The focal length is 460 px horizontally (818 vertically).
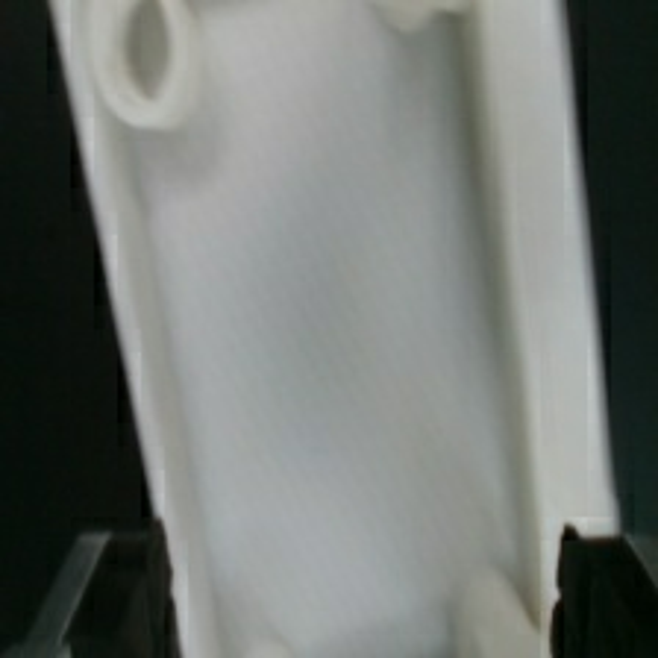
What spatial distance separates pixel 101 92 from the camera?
183mm

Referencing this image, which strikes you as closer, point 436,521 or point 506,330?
point 506,330

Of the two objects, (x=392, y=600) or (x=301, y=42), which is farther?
(x=392, y=600)

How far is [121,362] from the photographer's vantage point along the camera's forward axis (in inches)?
8.13

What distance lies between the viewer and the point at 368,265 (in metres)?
0.20

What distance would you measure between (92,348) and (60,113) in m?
0.06

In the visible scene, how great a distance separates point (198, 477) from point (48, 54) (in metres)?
0.12

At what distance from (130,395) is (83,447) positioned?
2.6 cm

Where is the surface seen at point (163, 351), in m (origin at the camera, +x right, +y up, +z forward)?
(-0.075, -0.007, 0.204)

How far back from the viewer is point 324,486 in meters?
0.21

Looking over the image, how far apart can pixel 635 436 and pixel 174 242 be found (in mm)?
211

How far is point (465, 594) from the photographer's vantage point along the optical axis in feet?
0.70

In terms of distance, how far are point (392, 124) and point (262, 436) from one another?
9.5 cm

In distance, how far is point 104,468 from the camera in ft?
0.69

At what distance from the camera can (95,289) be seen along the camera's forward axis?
0.666ft

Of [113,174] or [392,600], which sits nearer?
[113,174]

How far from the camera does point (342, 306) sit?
20.3 centimetres

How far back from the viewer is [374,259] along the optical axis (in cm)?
20.1

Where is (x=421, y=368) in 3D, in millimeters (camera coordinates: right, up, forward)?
(39, -11, 206)

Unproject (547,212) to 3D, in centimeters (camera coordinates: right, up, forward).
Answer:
(8.4, 2.5, 18.4)
